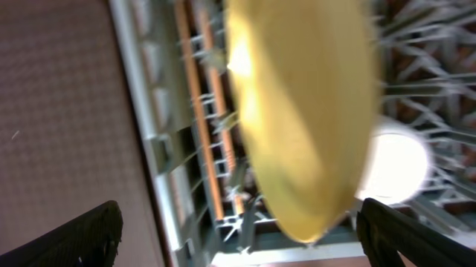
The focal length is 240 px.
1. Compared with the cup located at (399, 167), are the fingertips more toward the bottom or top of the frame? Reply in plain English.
The fingertips are closer to the bottom edge than the cup located at (399, 167).
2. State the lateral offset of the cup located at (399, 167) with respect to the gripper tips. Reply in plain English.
With respect to the gripper tips, the lateral displacement of the cup located at (399, 167) is 4.2in to the right.
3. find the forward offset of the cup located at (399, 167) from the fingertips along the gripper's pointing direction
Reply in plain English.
Ignoring sideways offset, the cup located at (399, 167) is ahead of the fingertips along the gripper's pointing direction by 2.5in.
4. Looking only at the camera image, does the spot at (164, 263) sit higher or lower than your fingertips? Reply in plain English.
The spot at (164, 263) is lower in the camera image.
